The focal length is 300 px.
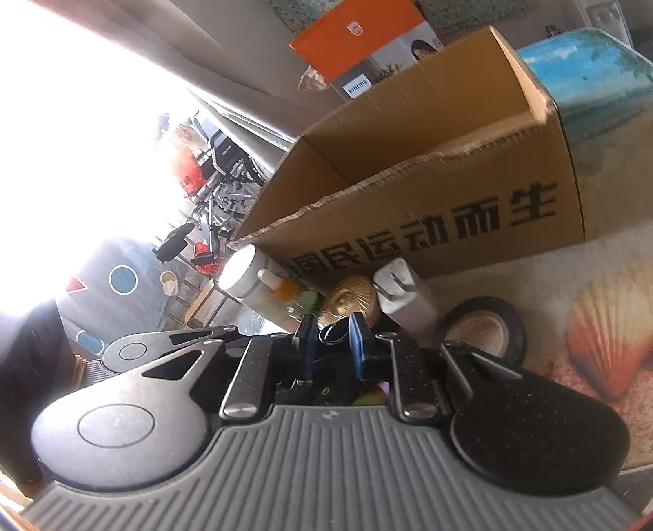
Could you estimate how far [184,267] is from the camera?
2.173 metres

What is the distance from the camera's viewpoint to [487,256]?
0.208m

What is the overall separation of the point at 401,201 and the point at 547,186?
0.093m

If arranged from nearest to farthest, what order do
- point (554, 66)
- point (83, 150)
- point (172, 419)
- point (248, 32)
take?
point (172, 419) → point (554, 66) → point (248, 32) → point (83, 150)

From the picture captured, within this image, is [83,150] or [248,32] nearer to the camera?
[248,32]

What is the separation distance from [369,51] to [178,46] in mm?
928

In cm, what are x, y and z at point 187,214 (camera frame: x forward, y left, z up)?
(223.1, 112.7, 28.2)

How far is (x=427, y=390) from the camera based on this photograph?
0.062 metres

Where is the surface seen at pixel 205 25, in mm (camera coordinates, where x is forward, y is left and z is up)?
(1037, 576, 1033)

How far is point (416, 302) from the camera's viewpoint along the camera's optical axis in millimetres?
194

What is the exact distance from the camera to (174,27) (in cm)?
101.1

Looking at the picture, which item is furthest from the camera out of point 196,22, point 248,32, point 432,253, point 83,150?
point 83,150

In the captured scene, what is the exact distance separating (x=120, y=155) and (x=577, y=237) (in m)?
2.566

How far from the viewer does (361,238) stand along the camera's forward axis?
23.2 cm

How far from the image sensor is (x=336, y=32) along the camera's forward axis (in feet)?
2.736

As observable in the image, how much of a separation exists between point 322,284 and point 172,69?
131.8 centimetres

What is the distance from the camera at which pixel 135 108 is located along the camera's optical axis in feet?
5.855

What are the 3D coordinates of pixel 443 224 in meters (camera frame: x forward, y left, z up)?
(0.194, -0.076, 0.017)

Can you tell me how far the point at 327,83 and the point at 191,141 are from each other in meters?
1.501

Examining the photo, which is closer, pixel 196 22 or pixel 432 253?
pixel 432 253

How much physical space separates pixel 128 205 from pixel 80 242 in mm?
484

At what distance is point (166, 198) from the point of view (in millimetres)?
2140
